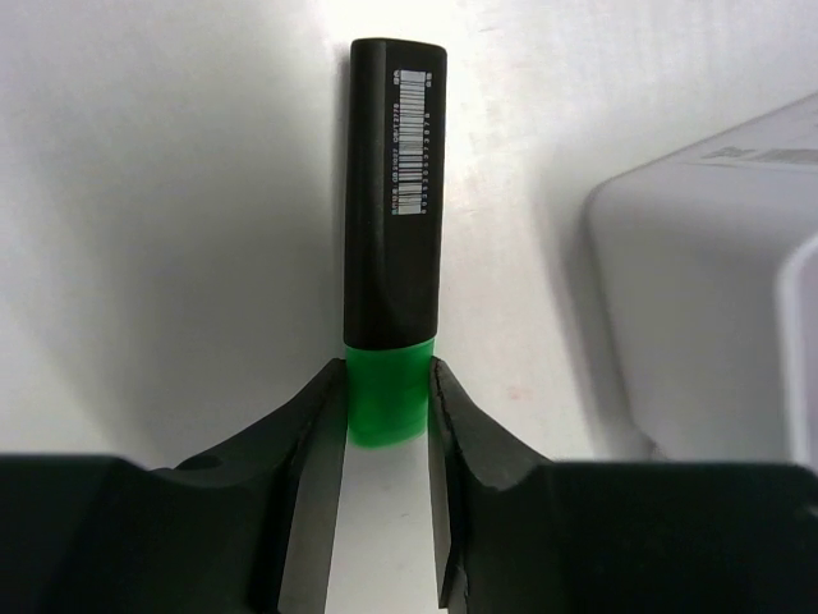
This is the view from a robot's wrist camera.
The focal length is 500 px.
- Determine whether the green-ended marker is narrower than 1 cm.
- no
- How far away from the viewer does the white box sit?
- 10.1 cm
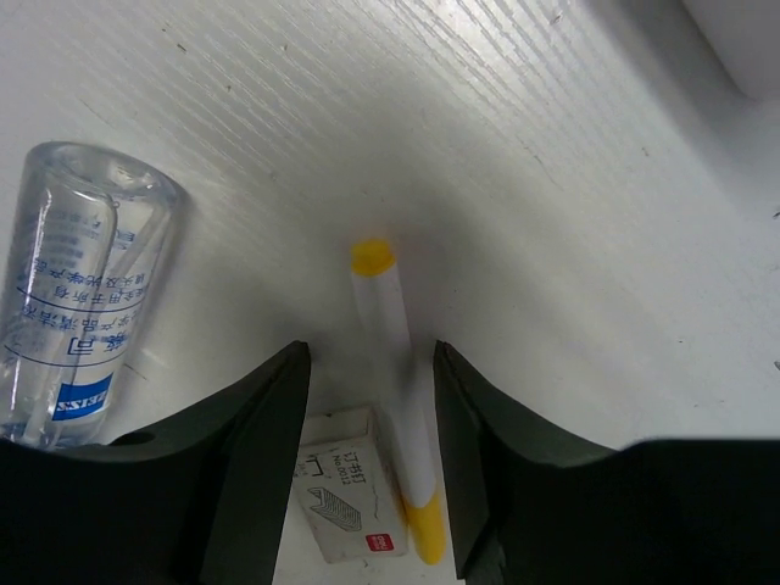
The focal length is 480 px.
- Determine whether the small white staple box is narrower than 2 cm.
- no
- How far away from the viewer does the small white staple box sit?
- 15.3 cm
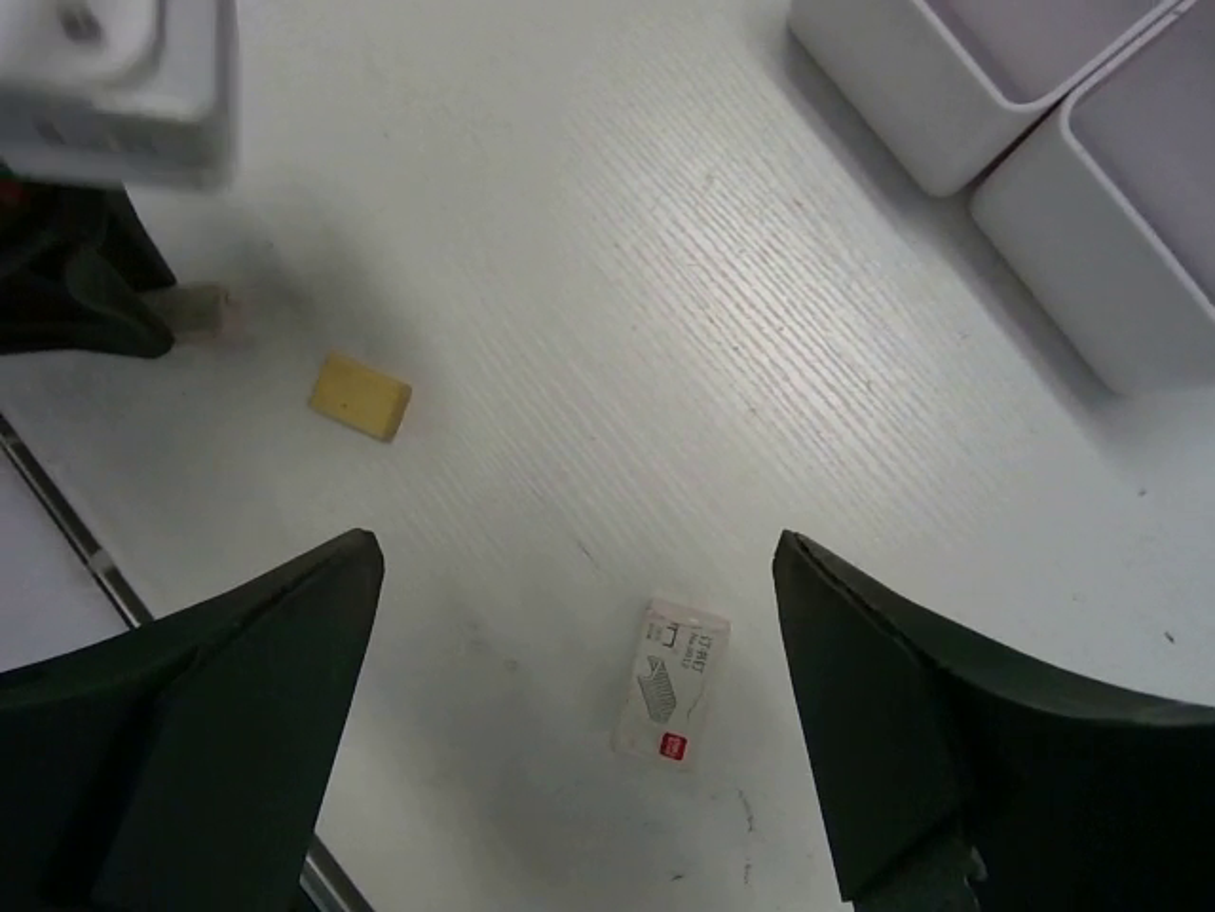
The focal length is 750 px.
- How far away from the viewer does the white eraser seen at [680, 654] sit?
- 26.1 cm
